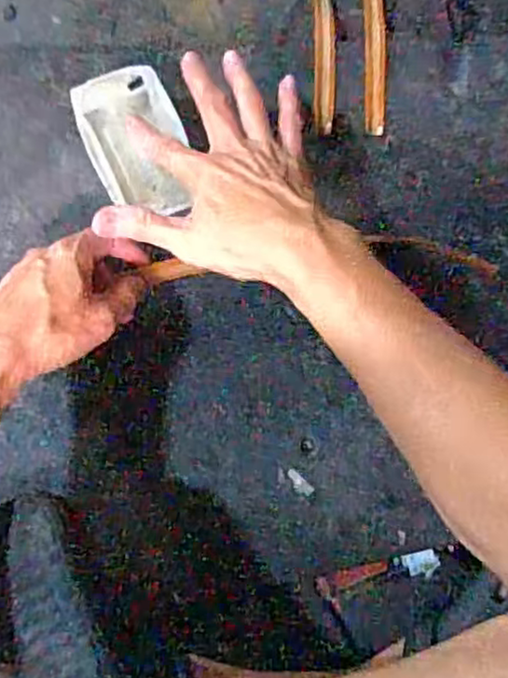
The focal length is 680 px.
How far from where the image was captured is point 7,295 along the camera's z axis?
1.410ft

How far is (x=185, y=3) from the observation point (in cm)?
56.4

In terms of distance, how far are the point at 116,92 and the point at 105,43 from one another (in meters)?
0.08

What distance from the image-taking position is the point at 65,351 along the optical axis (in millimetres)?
433

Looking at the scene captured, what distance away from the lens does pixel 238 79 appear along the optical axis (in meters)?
0.47

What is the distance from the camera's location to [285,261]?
39.7cm

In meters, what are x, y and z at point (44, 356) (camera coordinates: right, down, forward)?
(-0.128, 0.011, 0.420)

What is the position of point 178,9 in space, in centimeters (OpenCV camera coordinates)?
(-6.1, -26.9, 56.2)

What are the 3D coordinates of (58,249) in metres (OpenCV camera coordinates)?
(-0.128, -0.059, 0.451)

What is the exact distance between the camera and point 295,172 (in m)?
0.44

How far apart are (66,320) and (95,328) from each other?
0.02 m

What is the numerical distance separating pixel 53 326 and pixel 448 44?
41.4 centimetres

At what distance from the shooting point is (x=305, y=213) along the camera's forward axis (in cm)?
40.4

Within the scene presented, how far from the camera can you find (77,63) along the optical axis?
1.741ft

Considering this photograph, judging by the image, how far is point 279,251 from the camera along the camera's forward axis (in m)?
0.40
